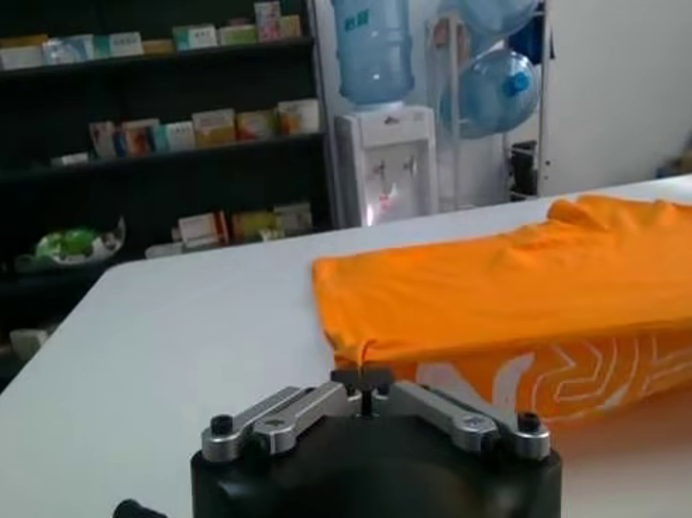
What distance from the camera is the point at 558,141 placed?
212.1cm

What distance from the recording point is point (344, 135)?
1.64 m

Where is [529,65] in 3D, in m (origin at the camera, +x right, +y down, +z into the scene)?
(0.627, -0.663, 1.596)

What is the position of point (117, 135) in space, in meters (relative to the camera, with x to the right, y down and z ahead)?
(-0.852, -0.458, 1.705)

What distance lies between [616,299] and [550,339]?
0.634 feet

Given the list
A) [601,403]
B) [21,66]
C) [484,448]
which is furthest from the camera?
[21,66]

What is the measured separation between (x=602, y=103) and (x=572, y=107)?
0.14 m

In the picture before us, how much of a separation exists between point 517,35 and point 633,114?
0.87 metres

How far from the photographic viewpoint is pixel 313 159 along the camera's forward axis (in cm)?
189.2

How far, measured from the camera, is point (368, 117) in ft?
5.06

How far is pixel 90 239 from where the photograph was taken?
1.64 m

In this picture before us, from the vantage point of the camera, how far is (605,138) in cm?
215.8

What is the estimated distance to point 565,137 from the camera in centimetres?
211.8

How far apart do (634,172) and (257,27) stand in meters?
1.86

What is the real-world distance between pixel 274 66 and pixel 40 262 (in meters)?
1.11

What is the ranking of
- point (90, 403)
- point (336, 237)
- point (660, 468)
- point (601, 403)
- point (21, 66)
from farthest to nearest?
point (21, 66) > point (336, 237) > point (90, 403) > point (601, 403) > point (660, 468)

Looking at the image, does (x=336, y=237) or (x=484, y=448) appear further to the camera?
(x=336, y=237)

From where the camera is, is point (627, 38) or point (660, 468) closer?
point (660, 468)

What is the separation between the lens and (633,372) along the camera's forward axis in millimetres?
273

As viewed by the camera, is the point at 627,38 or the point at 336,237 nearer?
the point at 336,237

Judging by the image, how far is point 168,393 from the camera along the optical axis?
36.1cm

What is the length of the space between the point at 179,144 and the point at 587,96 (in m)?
1.75

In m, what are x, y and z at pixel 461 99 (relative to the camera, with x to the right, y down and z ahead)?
(0.410, -0.569, 1.659)
